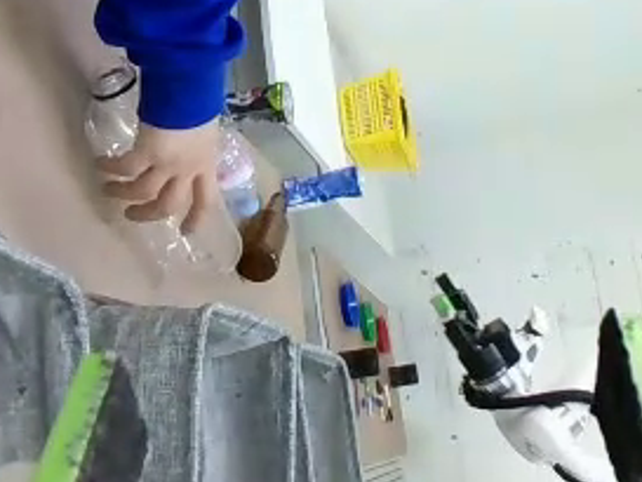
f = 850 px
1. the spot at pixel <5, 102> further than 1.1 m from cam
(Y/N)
N
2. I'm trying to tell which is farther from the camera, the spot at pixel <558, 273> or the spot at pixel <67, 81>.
the spot at pixel <558, 273>
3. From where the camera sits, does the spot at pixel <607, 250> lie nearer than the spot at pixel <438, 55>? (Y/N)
N
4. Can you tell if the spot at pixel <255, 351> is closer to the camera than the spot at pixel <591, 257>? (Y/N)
Y
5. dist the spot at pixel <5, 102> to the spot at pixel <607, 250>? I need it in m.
3.52 m
